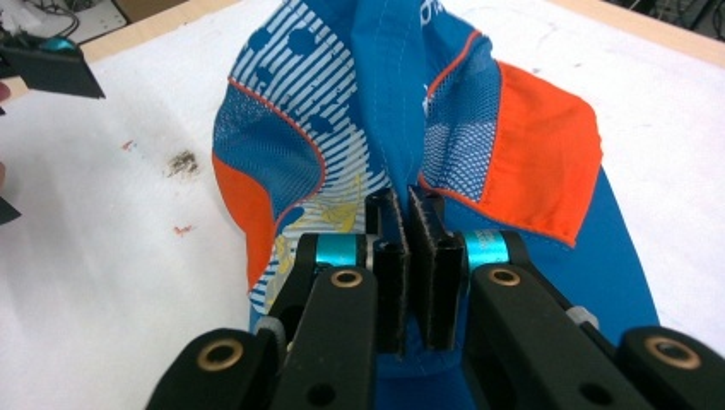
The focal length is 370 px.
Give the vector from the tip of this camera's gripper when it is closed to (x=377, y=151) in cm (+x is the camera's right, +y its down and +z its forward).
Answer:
(-0.3, -2.6, 2.3)

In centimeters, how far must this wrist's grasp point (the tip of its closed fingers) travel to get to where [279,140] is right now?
8.8

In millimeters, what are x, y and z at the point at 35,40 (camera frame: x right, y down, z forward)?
(-167, -84, 189)

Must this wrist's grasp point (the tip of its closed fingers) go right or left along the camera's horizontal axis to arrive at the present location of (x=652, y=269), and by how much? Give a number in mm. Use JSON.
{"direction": "right", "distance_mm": 136}

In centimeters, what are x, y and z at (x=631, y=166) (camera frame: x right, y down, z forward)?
(16.3, -2.3, 22.2)

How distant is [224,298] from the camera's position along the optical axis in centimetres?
19.4

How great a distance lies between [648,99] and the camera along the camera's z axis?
0.834ft

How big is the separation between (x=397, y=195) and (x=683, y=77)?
27.6 cm

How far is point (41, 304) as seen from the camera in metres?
0.200

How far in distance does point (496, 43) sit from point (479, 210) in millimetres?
204

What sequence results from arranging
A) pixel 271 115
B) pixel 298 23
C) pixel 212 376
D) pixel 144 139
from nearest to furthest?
pixel 212 376, pixel 298 23, pixel 271 115, pixel 144 139

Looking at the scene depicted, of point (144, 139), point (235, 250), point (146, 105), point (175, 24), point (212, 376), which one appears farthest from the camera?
point (175, 24)

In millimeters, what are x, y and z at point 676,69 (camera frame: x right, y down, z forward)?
(229, -99, 269)

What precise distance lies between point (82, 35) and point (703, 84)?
1.904 metres

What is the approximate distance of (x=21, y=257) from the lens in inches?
8.61

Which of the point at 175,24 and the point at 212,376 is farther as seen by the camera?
the point at 175,24

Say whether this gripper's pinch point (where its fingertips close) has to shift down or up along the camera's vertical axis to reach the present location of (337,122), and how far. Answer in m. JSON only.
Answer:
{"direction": "up", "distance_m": 0.041}

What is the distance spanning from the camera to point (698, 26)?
127.0cm

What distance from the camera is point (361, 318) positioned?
0.059 m

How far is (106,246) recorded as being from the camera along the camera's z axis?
0.218 metres

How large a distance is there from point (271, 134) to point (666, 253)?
0.208m

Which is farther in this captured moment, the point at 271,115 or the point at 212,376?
the point at 271,115

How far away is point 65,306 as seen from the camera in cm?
19.8

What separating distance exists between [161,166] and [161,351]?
12.8cm

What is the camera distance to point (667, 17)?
1.253 meters

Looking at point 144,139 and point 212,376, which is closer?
point 212,376

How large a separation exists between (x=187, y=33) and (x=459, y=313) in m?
0.380
